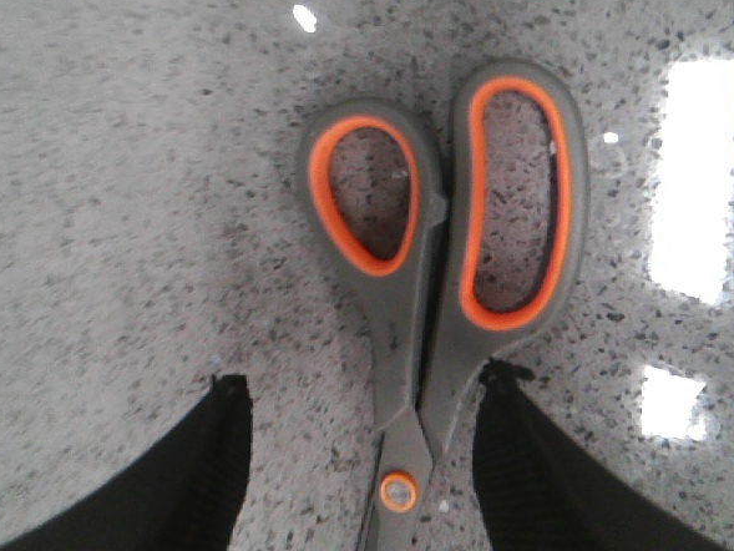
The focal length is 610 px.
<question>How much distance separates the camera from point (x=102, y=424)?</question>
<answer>roughly 0.218 m</answer>
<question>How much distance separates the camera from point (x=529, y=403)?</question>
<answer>roughly 0.103 m</answer>
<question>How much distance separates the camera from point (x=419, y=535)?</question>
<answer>roughly 0.192 m</answer>
